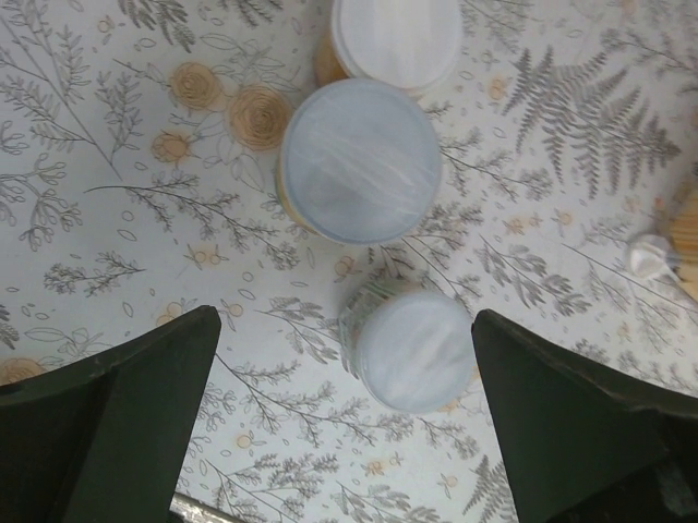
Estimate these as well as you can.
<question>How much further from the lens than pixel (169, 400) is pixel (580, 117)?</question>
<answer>194 millimetres</answer>
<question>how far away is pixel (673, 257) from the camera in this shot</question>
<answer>308 millimetres</answer>
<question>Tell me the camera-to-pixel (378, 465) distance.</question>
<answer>304 millimetres</answer>
